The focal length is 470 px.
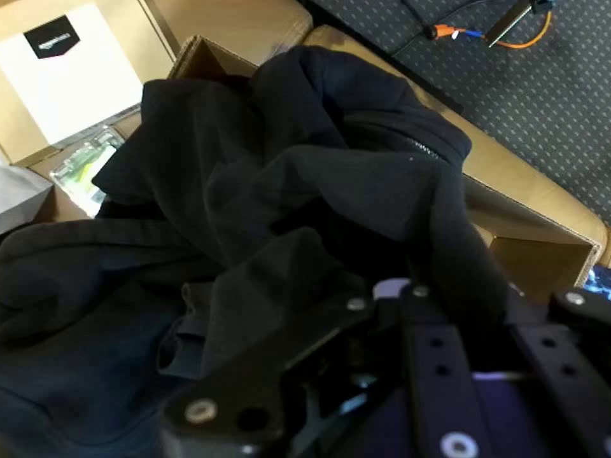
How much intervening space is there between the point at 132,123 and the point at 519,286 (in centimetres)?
50.7

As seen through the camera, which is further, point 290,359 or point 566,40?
point 566,40

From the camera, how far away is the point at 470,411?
7.4 cm

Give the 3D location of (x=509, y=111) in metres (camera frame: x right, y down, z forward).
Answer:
(0.534, -0.308, 1.181)

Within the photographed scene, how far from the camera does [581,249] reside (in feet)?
1.278

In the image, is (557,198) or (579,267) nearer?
(579,267)

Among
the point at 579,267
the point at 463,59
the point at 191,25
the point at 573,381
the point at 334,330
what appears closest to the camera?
the point at 573,381

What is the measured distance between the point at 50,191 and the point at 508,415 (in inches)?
25.12

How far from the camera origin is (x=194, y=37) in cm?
40.3

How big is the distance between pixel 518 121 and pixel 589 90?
22.5 cm

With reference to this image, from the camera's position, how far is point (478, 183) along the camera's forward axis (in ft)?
1.253

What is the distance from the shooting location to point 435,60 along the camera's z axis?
116.9 centimetres

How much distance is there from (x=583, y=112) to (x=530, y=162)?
0.679 feet

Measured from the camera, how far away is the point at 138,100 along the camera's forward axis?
1.980 ft

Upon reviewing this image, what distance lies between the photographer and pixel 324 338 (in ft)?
0.350

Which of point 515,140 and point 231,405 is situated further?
point 515,140

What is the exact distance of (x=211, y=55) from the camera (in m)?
0.421

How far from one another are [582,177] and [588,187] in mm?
32

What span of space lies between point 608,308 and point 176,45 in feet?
2.040

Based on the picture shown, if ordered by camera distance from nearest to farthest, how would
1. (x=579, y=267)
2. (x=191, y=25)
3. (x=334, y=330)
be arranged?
(x=334, y=330) → (x=579, y=267) → (x=191, y=25)

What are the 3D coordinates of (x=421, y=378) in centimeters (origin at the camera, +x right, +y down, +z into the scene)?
(2.2, 2.8, 8.5)

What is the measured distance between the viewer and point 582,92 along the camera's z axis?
3.928 ft

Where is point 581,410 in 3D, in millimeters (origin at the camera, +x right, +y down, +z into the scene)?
(45, 30, 73)
